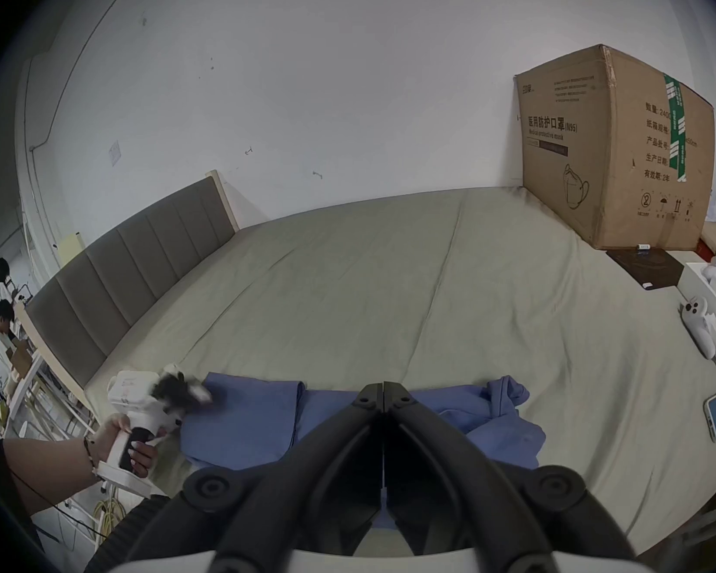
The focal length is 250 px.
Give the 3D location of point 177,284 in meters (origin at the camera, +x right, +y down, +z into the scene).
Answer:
(-0.758, -0.005, 0.866)

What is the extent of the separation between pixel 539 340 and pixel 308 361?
1.152 ft

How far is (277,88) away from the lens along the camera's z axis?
84.3 centimetres

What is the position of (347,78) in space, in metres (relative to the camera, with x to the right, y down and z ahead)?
(-0.065, -0.852, 0.782)

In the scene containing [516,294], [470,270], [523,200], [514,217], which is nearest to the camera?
[516,294]

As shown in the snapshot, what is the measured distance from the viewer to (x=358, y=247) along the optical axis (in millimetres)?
665

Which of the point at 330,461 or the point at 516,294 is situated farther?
the point at 516,294

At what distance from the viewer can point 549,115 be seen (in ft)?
1.580

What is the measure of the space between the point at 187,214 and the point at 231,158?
14.77 inches

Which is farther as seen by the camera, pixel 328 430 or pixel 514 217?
pixel 514 217

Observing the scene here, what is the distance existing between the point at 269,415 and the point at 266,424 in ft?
0.047

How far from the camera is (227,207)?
4.065 ft

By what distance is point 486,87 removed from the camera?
67.2cm

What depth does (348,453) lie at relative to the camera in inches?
2.56

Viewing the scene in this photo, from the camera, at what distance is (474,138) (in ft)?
2.679

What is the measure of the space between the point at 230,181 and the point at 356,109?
782 mm

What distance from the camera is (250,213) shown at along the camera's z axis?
1.271m

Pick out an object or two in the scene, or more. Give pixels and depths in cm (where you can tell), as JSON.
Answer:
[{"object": "shirt", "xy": [243, 421], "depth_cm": 30.1}, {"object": "large cardboard box", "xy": [613, 148]}, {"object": "white tray", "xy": [704, 293]}]
